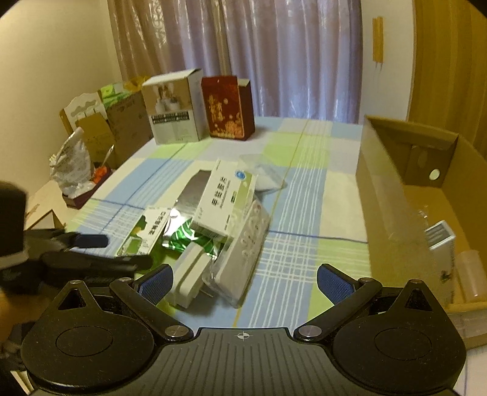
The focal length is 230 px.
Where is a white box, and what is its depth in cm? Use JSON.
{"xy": [227, 197], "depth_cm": 31.8}
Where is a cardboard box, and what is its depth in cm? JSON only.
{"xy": [173, 97], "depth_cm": 49.5}
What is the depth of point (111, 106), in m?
0.955
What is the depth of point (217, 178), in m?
0.329
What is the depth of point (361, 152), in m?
0.350
